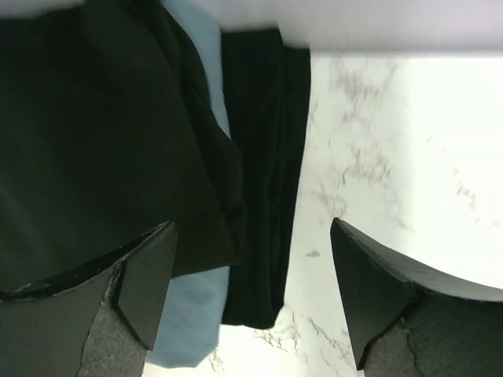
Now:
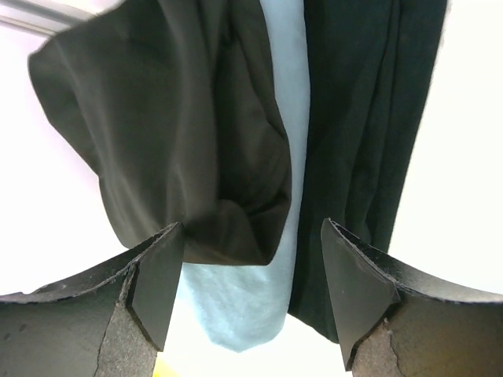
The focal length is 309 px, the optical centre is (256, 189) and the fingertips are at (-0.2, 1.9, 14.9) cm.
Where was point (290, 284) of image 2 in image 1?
[226, 294]
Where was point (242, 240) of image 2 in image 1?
[221, 243]
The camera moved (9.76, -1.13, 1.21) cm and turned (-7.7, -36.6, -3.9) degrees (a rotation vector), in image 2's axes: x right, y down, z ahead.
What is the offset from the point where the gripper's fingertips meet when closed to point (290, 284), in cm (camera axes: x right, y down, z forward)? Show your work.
In image 1: (226, 294)
Lens distortion: small
Corrected for the turn = (226, 294) rotated by (7.7, 36.6, 3.9) degrees = (432, 265)
Disparity in x = 432 − 290 = 142 px
Pixels from centre = 432 − 256 = 176 px
Depth = (focal length × move right − pixels from centre × move ahead) / disparity = (309 × 9.76 − 176 × 1.21) / 142 = (3015.84 − 212.96) / 142 = 2802.88 / 142 = 19.7 cm
Right of the camera = (x − centre x) × depth / focal length = (290 − 256) × 19.7 / 309 = 2.2 cm
Down from the camera = (y − centre y) × depth / focal length = (284 − 189) × 19.7 / 309 = 6.1 cm
Offset = (right, down, depth) − fingertips = (2.2, 6.1, 19.7) − (-0.2, 1.9, 14.9) = (2.4, 4.2, 4.8) cm
Between the fingers? no
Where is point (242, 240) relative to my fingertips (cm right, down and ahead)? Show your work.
In image 1: (221, 243)
Lens distortion: small
Corrected for the turn = (221, 243) rotated by (7.7, 36.6, 3.9) degrees = (432, 209)
Disparity in x = 432 − 242 = 190 px
Pixels from centre = 432 − 256 = 176 px
Depth = (focal length × move right − pixels from centre × move ahead) / disparity = (309 × 9.76 − 176 × 1.21) / 190 = (3015.84 − 212.96) / 190 = 2802.88 / 190 = 14.8 cm
Right of the camera = (x − centre x) × depth / focal length = (242 − 256) × 14.8 / 309 = -0.7 cm
Down from the camera = (y − centre y) × depth / focal length = (240 − 189) × 14.8 / 309 = 2.4 cm
Offset = (right, down, depth) − fingertips = (-0.7, 2.4, 14.8) − (-0.2, 1.9, 14.9) = (-0.5, 0.5, -0.1) cm
Between the fingers? yes
